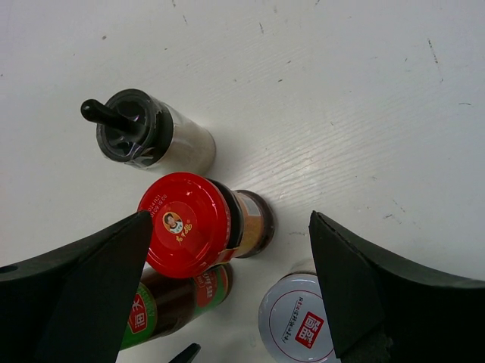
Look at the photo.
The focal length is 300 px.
The side-to-side move that centers the gripper on the white-capped jar at (x=292, y=319) is 0.038 metres right.
Straight-line range from the fingertips to the red-capped jar at (x=208, y=223): 0.030 metres.
The camera sees the white-capped jar at (x=292, y=319) at a depth of 0.191 metres.
